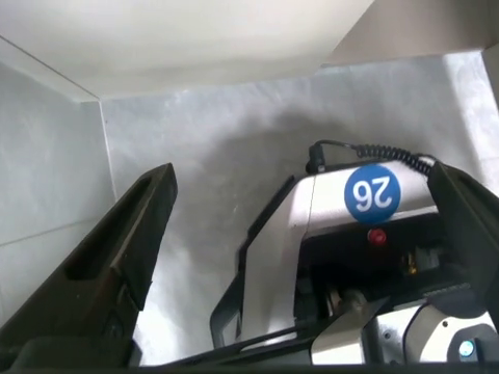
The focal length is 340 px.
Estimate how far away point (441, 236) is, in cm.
57.6
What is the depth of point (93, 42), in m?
0.347
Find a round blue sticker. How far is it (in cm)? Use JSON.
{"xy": [371, 193], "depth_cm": 55.2}
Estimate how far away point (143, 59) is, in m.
0.415
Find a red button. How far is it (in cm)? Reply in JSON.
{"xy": [376, 233], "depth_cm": 55.5}
